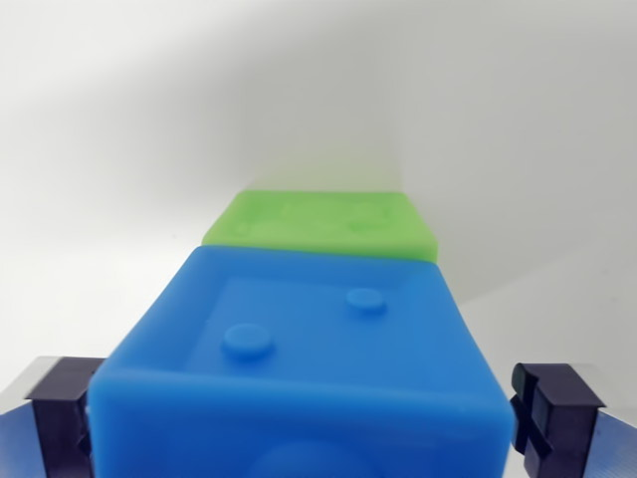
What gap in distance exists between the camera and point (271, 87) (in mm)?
153

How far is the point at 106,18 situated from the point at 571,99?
14.0 cm

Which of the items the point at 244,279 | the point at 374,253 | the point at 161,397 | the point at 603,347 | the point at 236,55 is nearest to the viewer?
the point at 161,397

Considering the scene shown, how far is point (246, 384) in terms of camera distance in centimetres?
6.4

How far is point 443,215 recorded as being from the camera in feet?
0.539

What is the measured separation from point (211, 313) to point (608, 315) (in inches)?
5.88

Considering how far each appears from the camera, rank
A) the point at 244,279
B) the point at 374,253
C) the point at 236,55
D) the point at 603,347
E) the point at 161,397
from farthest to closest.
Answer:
the point at 603,347 > the point at 236,55 > the point at 374,253 > the point at 244,279 > the point at 161,397

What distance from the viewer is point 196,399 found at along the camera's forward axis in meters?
0.063

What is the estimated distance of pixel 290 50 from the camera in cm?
15.0

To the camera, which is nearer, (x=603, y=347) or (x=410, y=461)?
(x=410, y=461)

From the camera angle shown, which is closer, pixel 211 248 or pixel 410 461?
pixel 410 461

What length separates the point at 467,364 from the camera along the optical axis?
7.3 centimetres

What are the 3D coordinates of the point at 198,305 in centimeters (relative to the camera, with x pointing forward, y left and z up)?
(8.3, 2.1, -1.1)

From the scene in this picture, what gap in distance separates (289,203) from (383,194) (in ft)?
0.103

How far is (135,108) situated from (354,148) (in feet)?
0.223

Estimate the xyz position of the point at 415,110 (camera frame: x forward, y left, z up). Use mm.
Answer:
(155, -27, 40)

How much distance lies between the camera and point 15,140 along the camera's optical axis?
0.517ft

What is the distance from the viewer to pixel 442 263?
16.9 cm

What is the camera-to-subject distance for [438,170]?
0.160 metres

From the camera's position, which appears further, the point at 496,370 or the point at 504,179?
the point at 496,370

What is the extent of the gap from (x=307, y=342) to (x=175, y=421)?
0.021 m

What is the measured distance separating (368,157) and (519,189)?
49 mm

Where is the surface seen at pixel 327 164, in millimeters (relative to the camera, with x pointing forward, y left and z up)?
(159, 0, 24)
